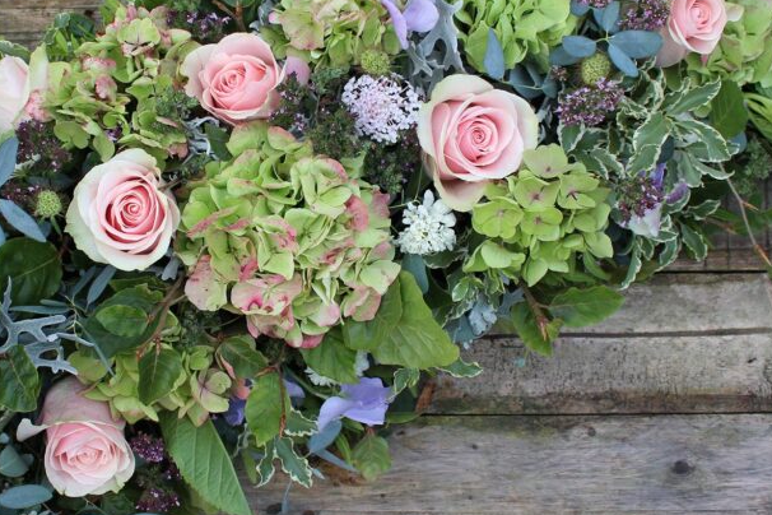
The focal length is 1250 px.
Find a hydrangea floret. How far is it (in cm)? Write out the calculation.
Position in the image: (287, 237)
Endpoints: (198, 182), (377, 302)
Size in the image = √((377 − 198)² + (302 − 182)²) = 216 px
Actual size ≈ 12.1 cm
Depth = focal length × actual size ÷ size in the image = 1250 × 12.1 ÷ 216 = 70.0 cm
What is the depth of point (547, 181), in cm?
72.4
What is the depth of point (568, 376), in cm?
87.5
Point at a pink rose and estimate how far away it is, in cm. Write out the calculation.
Position in the image: (473, 137)
Endpoints: (446, 203), (493, 87)
Size in the image = √((493 − 446)² + (203 − 87)²) = 125 px
Actual size ≈ 7.1 cm
Depth = focal length × actual size ÷ size in the image = 1250 × 7.1 ÷ 125 = 71.0 cm
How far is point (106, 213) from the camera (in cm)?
69.7
